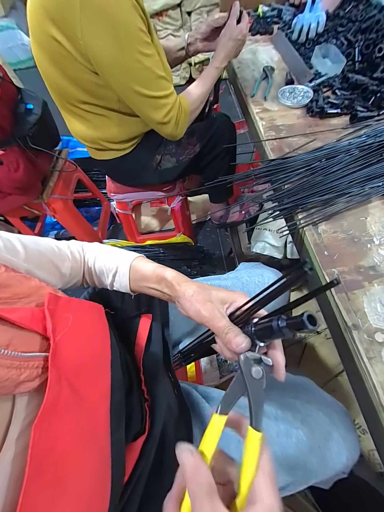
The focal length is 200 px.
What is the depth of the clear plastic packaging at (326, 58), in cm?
61.0
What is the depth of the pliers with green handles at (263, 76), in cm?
59.0
